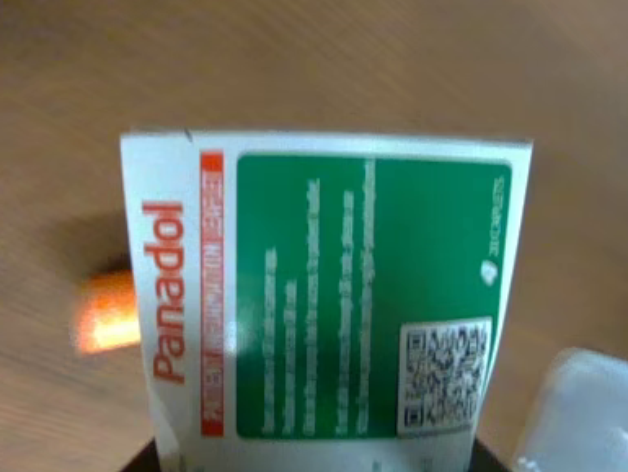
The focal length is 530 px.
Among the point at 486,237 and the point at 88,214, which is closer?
the point at 486,237

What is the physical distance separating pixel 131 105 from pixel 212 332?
0.172 metres

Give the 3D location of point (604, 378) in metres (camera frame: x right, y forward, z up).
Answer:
(0.186, 0.333, -0.091)

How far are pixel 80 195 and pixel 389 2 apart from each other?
0.537 feet

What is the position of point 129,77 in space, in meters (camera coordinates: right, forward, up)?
(-0.072, 0.210, 0.062)

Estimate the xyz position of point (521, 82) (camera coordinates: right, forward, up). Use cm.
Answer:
(11.2, 28.7, 8.3)

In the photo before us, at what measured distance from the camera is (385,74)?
0.835 feet

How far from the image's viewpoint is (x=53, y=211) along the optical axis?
0.203 meters

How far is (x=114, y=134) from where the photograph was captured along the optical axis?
210mm

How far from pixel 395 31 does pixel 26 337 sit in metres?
0.209

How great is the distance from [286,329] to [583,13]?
0.315 metres

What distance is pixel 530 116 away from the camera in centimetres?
29.2

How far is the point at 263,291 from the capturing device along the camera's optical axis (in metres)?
0.062

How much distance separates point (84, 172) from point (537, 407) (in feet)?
0.918

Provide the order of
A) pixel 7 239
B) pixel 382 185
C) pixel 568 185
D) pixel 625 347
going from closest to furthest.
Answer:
pixel 382 185, pixel 7 239, pixel 568 185, pixel 625 347

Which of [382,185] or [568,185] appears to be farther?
[568,185]

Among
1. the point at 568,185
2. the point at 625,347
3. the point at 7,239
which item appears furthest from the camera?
the point at 625,347

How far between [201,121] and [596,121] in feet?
0.761

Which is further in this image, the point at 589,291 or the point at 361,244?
the point at 589,291

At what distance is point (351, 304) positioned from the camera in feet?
0.206

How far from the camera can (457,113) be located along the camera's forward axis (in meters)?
0.273

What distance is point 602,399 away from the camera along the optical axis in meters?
0.334

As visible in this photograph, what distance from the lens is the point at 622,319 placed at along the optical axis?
336mm
